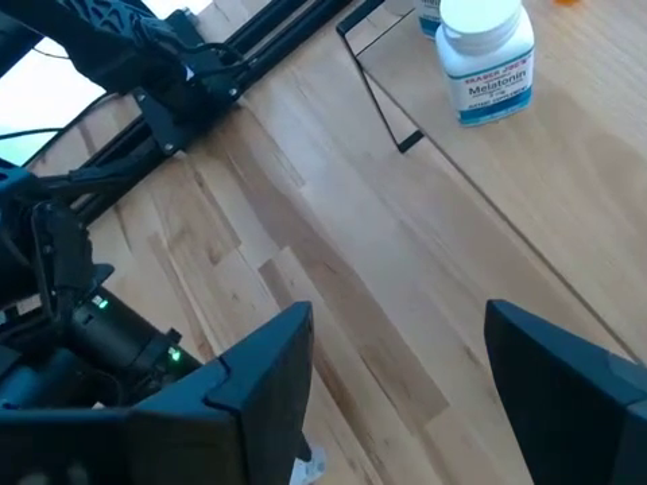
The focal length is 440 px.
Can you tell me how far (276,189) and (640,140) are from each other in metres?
0.37

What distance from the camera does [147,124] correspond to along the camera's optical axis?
1.981ft

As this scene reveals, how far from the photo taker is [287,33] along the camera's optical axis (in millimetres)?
568

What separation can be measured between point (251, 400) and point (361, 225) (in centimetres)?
40.3

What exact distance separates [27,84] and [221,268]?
1.766ft

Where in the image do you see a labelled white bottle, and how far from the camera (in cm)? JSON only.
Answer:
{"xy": [484, 61], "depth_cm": 22.4}

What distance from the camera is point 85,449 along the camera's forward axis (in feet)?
0.12

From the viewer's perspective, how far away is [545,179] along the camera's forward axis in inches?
9.94

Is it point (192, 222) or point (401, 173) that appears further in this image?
point (192, 222)

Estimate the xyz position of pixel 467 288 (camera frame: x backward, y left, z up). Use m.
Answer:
(-0.399, -0.135, -0.044)

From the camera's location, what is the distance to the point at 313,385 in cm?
42.9

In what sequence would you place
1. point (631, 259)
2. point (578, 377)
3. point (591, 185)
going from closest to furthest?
point (578, 377) < point (631, 259) < point (591, 185)

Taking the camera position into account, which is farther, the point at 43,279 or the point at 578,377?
the point at 43,279

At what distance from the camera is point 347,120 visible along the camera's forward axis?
1.666ft

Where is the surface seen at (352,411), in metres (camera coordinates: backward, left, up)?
(-0.407, -0.028, -0.158)

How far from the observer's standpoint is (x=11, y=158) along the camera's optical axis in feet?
2.36

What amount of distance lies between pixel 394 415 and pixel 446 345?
7.9cm

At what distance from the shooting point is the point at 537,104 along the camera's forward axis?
27.1cm
